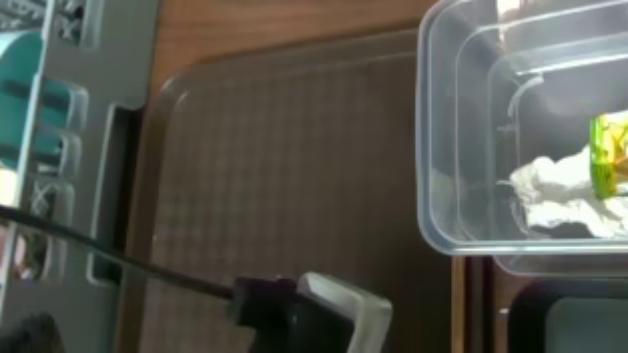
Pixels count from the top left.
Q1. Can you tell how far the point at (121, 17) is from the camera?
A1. 57.4 cm or so.

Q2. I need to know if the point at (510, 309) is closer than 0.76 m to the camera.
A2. Yep.

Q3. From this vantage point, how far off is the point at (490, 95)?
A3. Close to 38.1 cm.

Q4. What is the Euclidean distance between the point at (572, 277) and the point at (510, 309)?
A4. Looks like 4.1 cm.

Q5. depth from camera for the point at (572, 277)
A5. The depth is 35.9 cm.

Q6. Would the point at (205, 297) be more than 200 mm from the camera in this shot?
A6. Yep.

